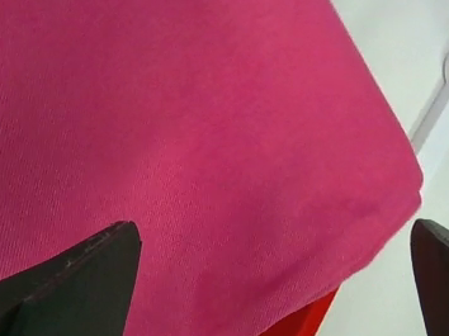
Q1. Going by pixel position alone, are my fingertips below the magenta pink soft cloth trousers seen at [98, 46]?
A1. yes

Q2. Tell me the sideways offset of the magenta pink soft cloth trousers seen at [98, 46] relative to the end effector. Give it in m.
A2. 0.082 meters to the left

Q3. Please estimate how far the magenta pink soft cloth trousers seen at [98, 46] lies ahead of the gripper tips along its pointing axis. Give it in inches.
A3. 4.3 inches

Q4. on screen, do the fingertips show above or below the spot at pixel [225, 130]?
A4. below

